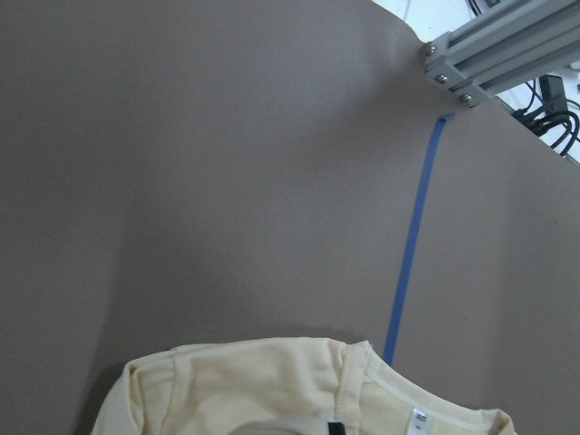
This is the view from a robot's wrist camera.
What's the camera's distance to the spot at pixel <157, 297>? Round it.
24cm from the camera.
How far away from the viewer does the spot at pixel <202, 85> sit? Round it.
Roughly 27cm from the viewpoint.
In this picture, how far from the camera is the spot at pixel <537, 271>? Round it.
Approximately 42cm.
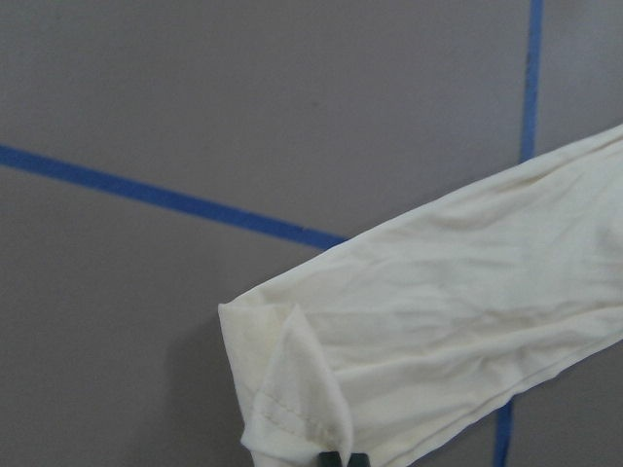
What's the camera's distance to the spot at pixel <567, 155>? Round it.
30cm from the camera.
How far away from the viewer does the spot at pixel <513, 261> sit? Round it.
Roughly 27cm from the viewpoint.
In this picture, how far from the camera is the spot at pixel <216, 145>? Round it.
Approximately 25cm.
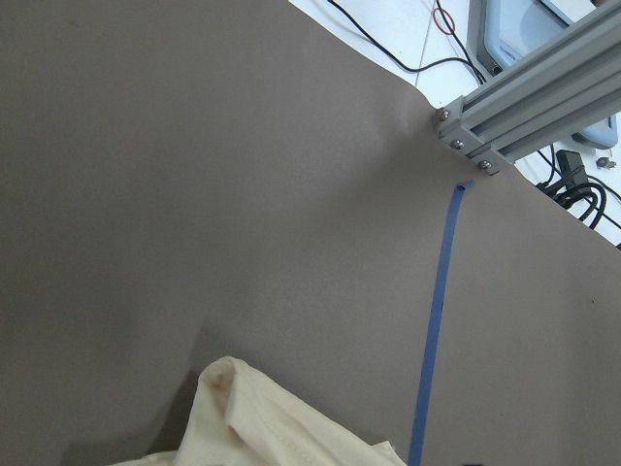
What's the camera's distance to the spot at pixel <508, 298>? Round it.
36cm from the camera.
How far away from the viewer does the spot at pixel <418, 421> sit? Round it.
Roughly 28cm from the viewpoint.
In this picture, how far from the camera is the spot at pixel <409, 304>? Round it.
Approximately 30cm.
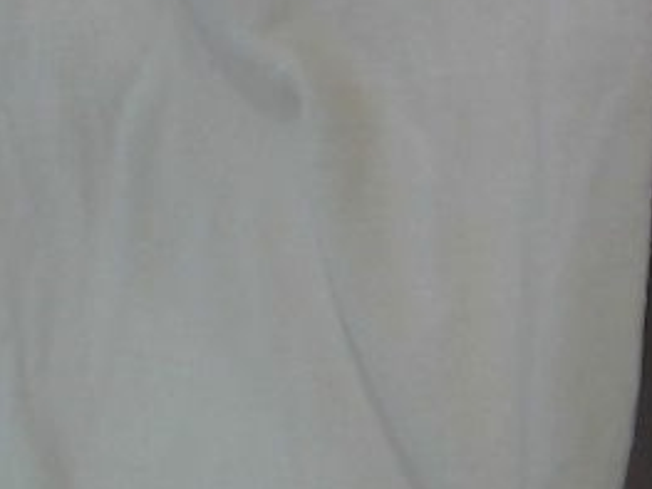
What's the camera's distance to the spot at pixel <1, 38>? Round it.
25cm from the camera.
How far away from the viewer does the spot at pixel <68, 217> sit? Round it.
Roughly 25cm from the viewpoint.
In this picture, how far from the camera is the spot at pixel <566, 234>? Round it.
Approximately 18cm.
